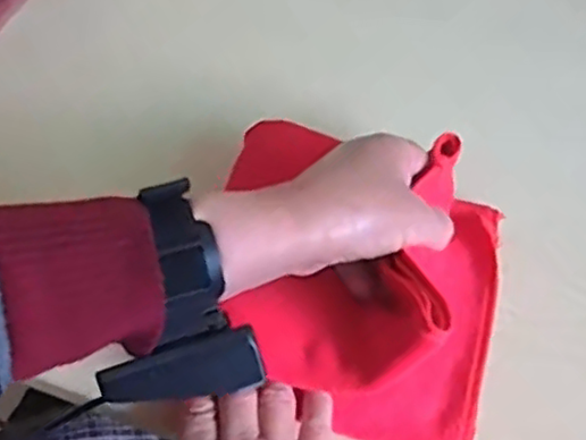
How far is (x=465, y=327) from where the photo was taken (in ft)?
1.34

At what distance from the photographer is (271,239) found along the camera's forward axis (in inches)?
12.55

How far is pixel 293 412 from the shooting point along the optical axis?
36.6 cm

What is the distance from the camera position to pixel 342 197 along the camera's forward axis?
1.117 ft

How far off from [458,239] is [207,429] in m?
0.18

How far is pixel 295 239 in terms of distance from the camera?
1.062ft

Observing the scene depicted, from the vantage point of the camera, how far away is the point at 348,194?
343 mm

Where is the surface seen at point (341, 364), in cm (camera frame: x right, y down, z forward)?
(2.4, 7.1, 36.1)

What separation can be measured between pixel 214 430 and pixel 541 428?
0.18 m

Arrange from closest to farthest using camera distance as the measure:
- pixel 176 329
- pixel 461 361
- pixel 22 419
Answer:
pixel 176 329 → pixel 461 361 → pixel 22 419

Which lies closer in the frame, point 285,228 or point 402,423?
point 285,228

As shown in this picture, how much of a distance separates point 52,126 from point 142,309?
0.35m

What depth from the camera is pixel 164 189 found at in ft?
1.01

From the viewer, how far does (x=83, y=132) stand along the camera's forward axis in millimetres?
618

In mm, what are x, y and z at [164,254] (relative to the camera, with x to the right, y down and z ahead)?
(-52, 14, 301)

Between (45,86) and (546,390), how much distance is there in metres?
0.43

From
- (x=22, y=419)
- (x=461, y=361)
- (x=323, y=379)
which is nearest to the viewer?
(x=323, y=379)

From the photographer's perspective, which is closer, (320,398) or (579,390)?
(320,398)

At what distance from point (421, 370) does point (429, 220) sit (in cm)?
8.5

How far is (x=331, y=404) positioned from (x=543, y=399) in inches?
4.96

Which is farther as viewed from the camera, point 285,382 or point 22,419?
point 22,419

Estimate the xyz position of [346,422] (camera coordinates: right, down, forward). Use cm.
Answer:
(2.7, 10.3, 37.6)

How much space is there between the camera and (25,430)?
56.2 cm
